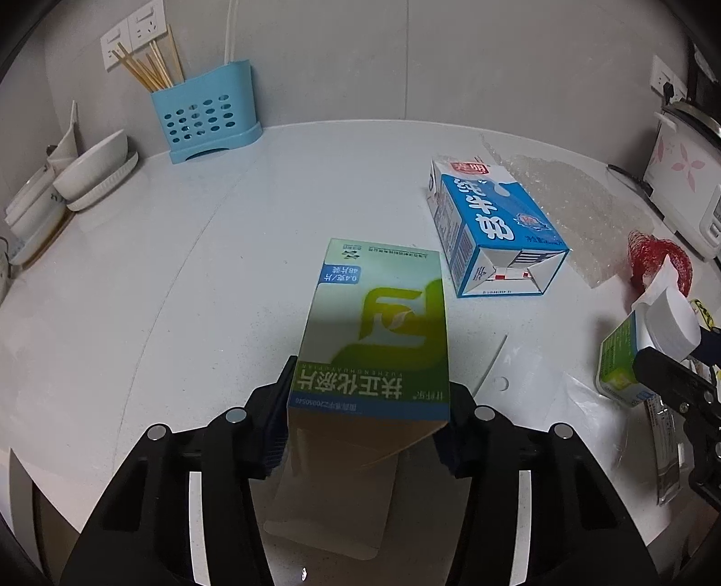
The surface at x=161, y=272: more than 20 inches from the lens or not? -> nope
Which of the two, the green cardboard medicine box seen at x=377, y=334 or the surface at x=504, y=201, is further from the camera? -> the surface at x=504, y=201
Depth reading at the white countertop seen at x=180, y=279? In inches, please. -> approx. 6.9 inches
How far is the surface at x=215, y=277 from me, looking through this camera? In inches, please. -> approx. 6.9 inches
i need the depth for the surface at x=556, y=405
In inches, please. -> approx. 4.4 inches
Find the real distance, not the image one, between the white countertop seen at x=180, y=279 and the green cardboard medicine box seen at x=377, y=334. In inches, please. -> approx. 6.5 inches
